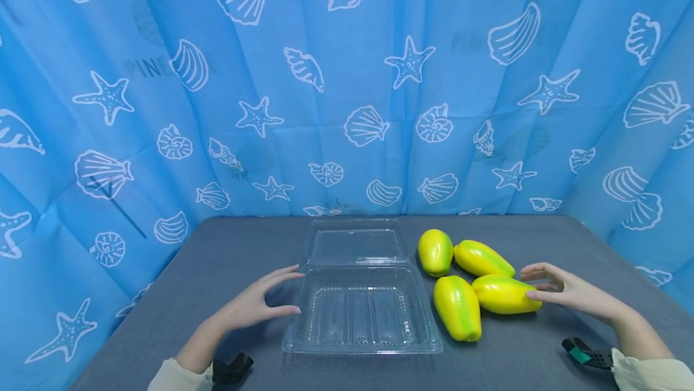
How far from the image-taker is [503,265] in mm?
481

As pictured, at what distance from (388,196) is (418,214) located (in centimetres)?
11.0

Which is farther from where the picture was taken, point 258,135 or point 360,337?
point 258,135

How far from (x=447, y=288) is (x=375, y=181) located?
12.22 inches

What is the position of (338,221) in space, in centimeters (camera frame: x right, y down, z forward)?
(-1.0, 8.0, 68.9)

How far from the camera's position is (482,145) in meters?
0.563

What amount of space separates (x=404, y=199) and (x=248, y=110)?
1.425 feet

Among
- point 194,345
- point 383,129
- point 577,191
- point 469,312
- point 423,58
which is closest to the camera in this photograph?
point 194,345

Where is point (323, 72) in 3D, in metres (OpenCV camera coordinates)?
(-0.036, -0.259, 0.493)

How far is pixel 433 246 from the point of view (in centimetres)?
52.4

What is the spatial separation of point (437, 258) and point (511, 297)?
0.433 ft

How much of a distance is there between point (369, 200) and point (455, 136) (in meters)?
0.263

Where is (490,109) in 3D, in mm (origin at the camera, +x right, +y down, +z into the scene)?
(289, -184, 502)

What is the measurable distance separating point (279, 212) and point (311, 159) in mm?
221

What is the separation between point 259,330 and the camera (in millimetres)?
440

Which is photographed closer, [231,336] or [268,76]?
[231,336]

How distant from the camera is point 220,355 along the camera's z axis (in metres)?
0.380

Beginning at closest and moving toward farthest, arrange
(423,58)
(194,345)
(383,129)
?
(194,345)
(423,58)
(383,129)

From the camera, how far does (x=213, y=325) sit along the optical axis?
13.94 inches

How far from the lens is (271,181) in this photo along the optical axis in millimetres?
657

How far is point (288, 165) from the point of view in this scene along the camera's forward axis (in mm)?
629

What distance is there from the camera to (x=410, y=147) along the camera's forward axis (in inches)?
23.17
